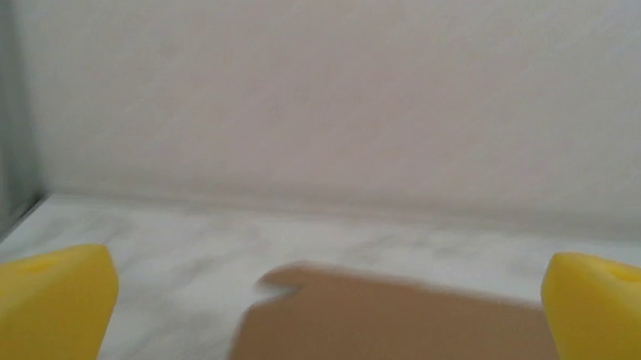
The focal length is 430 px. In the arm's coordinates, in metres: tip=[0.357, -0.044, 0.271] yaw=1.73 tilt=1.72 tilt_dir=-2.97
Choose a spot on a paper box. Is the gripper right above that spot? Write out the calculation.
Paper box: pixel (393, 336)
Going straight down, the gripper lands: below the picture
Gap right in the picture: about 0.087 m
Gap up in the picture: about 0.225 m
Picture right, in the arm's axes = (cos(yaw), sin(yaw)) = (cos(1.73), sin(1.73)) = (-0.159, 0.987)
Picture up, in the arm's axes = (-sin(yaw), cos(yaw)) = (-0.987, -0.159)
Move = gap right * picture right + gap up * picture up = 0.087 * (-0.159, 0.987) + 0.225 * (-0.987, -0.159) = (-0.236, 0.050) m
Target = tip + move = (0.357, -0.044) + (-0.236, 0.050) = (0.121, 0.006) m
Distance to move = sqrt((-0.236)^2 + 0.050^2) = 0.241 m
Lined up (within 0.02 m)? 0.241 >= 0.02, so no
